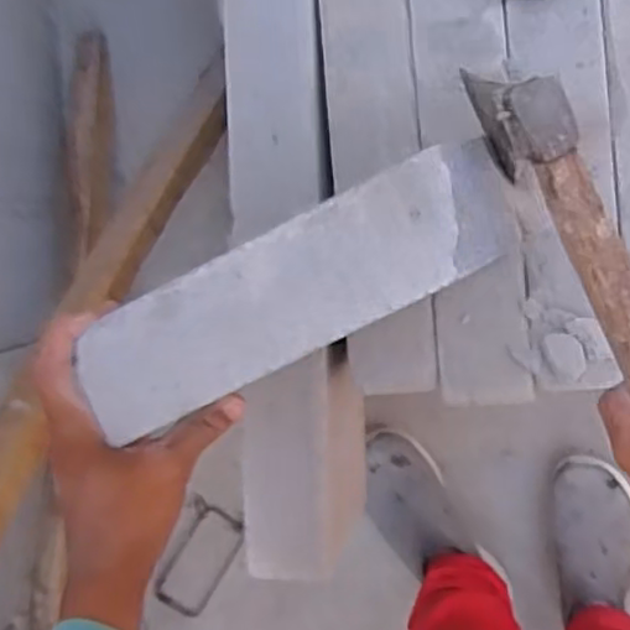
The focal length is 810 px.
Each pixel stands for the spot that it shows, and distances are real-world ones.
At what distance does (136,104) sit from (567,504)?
758 mm

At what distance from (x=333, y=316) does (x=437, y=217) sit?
0.264ft

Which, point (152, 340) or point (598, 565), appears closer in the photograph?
point (152, 340)

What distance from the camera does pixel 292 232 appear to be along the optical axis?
18.16 inches

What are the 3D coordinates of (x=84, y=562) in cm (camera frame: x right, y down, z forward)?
(-12.3, 13.3, 46.6)

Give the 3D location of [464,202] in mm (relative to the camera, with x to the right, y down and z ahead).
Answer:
(86, -64, 453)

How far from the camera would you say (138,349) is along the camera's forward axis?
1.609 ft

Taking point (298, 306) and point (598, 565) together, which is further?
point (598, 565)

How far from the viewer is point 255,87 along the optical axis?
2.140 ft

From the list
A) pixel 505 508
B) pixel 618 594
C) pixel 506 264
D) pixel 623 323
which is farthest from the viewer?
pixel 505 508

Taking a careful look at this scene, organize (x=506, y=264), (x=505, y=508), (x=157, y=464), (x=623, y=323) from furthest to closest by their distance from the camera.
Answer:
(x=505, y=508), (x=506, y=264), (x=157, y=464), (x=623, y=323)

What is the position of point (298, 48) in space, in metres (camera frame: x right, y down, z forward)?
(-0.013, -0.216, 0.644)

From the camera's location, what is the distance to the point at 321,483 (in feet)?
2.236

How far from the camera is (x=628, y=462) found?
16.61 inches

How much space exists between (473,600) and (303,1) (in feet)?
2.192

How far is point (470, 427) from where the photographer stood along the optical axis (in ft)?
3.419

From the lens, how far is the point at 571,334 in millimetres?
619

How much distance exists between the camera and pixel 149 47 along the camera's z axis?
3.548 feet

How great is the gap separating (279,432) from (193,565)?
52.3cm

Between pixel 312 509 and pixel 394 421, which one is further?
pixel 394 421

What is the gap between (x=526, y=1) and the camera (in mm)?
600

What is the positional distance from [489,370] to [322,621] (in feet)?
2.044

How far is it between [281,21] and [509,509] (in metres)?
0.703
